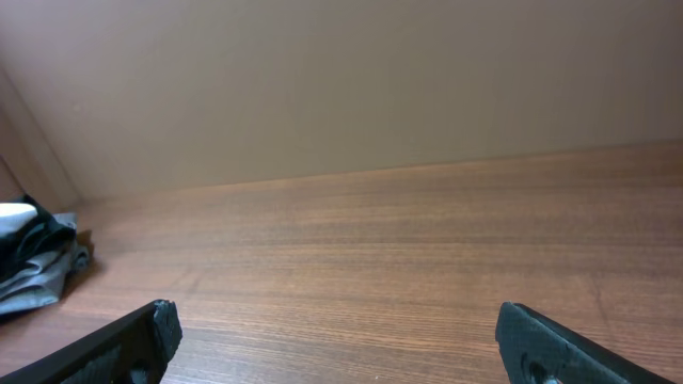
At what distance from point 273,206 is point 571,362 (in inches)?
22.28

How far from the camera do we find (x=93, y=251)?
0.620m

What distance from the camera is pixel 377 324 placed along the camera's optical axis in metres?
0.325

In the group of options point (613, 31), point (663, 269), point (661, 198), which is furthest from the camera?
point (613, 31)

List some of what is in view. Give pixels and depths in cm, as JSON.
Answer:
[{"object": "plain beige wall", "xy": [342, 86], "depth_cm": 58.7}]

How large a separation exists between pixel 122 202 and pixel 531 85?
89.7cm

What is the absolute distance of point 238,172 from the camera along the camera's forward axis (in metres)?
0.745

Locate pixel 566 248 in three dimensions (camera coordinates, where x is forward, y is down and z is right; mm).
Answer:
(355, 59, 236)

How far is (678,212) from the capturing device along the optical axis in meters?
0.362

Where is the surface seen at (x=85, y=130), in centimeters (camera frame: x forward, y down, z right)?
(81.3, -14.3, -59.8)

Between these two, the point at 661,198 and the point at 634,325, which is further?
the point at 661,198

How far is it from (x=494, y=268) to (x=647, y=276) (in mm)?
123

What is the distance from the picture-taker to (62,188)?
35.56 inches

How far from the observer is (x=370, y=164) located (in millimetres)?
647

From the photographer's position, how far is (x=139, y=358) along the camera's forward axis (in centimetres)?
7.8

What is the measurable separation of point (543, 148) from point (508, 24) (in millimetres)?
200

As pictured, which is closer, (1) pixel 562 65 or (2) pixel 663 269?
(2) pixel 663 269

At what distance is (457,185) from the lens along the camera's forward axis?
0.522 meters
